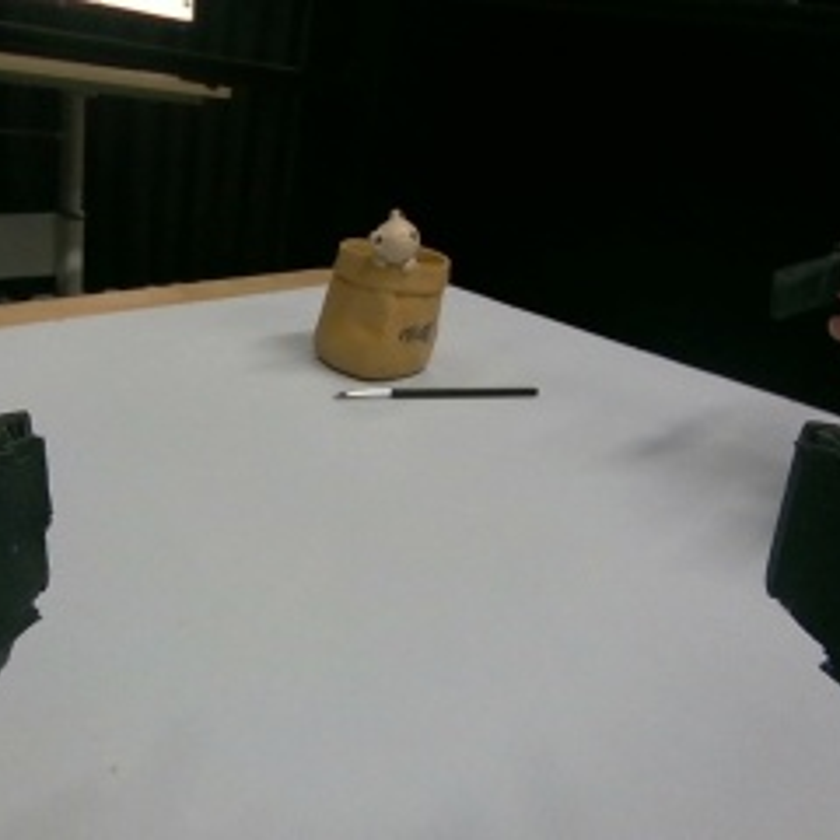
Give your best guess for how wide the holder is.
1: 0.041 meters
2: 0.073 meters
2
